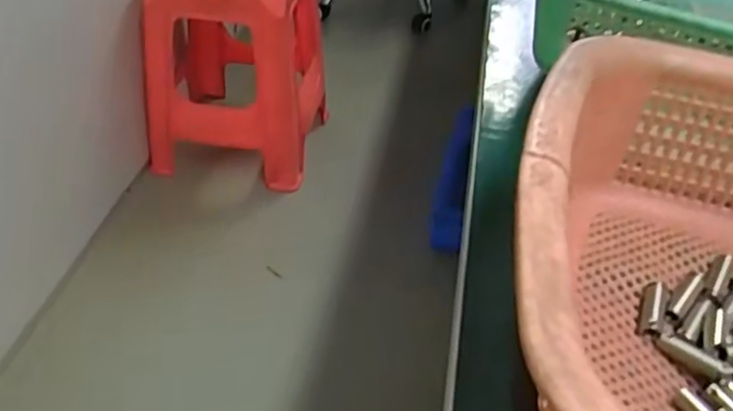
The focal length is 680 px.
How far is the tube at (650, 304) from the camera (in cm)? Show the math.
Endpoints: (657, 281), (649, 333)
Real span ≈ 2.0 cm
Span in pixels = sqrt((657 - 649)^2 + (333 - 281)^2) = 53 px
Distance from the camera = focal length * real span / span in pixels = 680 * 2.0 / 53 = 25.7 cm
